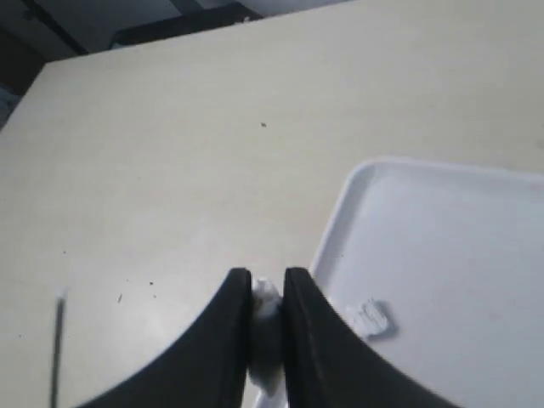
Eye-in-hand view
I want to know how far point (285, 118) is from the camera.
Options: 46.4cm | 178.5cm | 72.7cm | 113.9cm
46.4cm

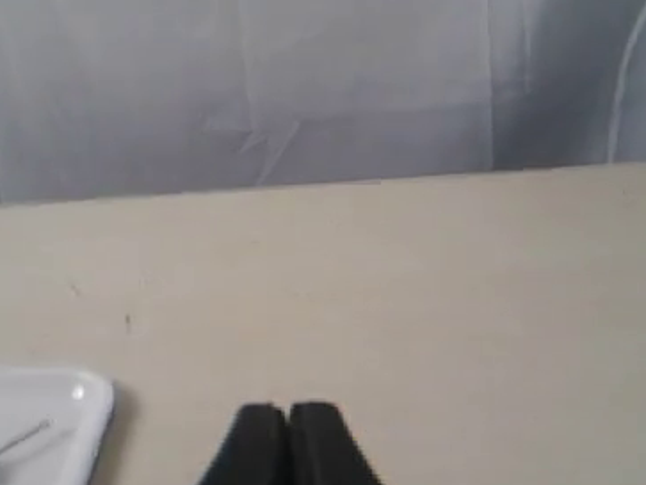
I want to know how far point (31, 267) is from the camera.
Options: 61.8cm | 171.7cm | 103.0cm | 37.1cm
61.8cm

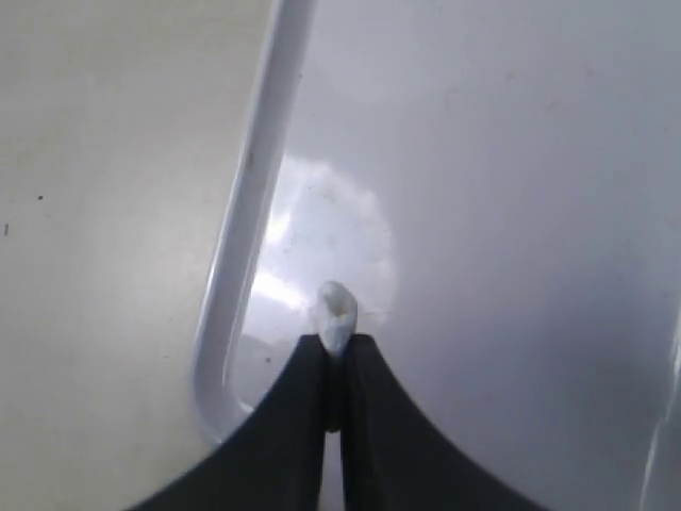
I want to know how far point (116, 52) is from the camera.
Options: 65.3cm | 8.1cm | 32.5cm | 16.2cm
32.5cm

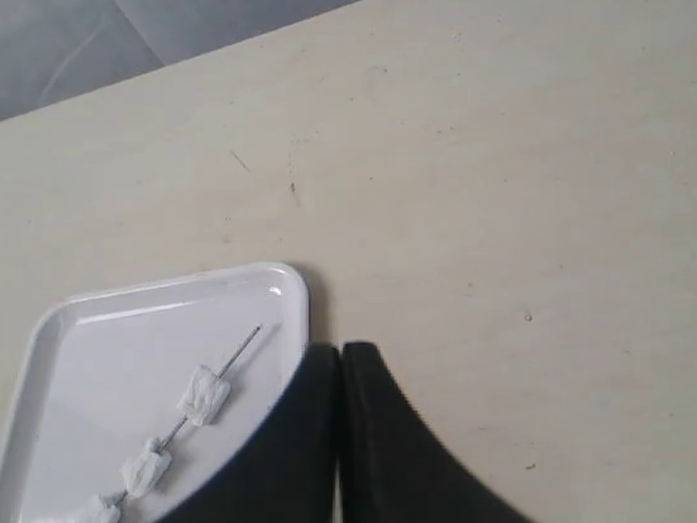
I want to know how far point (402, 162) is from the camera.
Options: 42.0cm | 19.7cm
42.0cm

